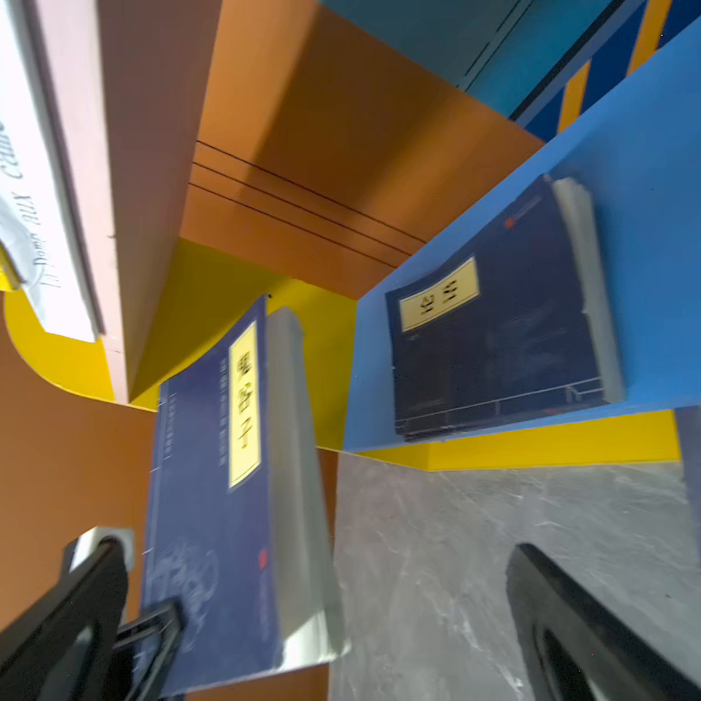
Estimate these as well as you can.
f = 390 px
(1) Relative to the book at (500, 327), is steering to the left a move toward or away from it?
Solution: away from
(2) With columns numbered from the right edge, is the column shift that would bring the book to the centre negative or positive?
Solution: positive
